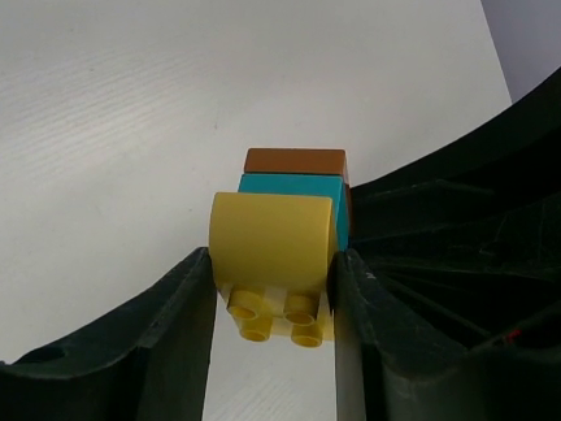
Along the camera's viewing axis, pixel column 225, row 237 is 0.132 m out.
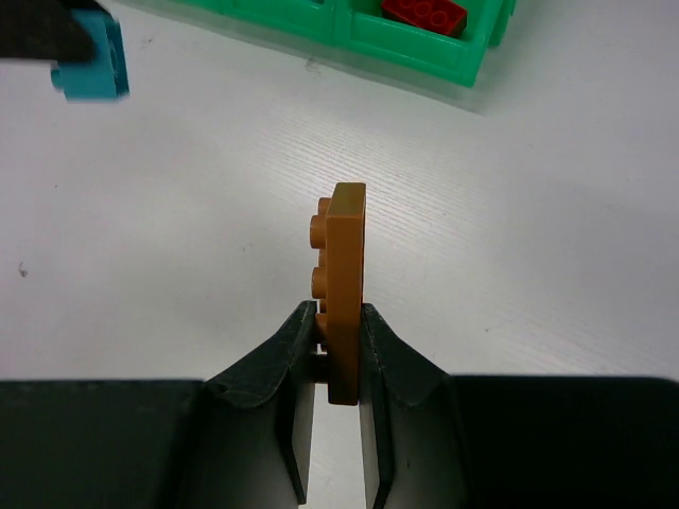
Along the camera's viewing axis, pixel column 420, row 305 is 0.307 m out.
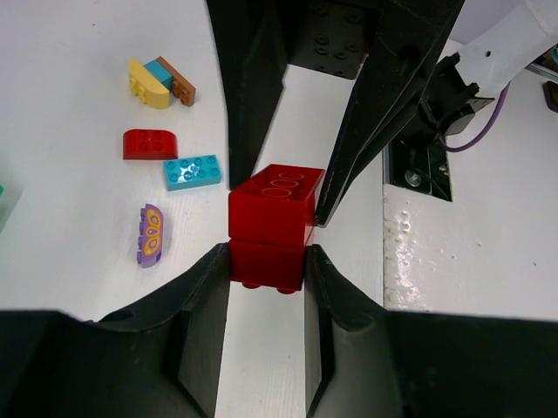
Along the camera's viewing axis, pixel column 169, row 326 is 0.067 m out.
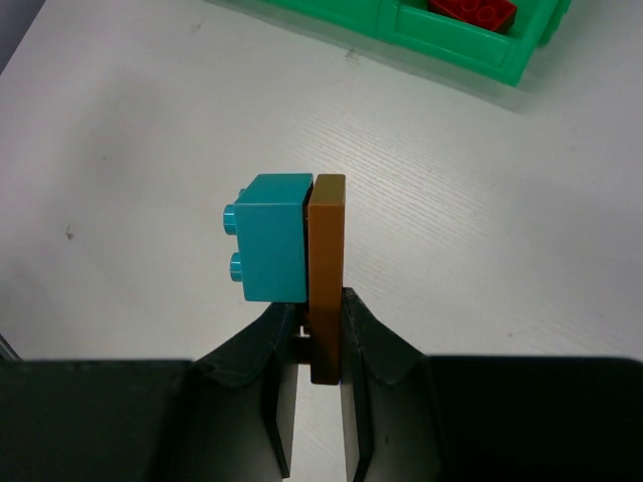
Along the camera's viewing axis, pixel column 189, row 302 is 0.363 m out.
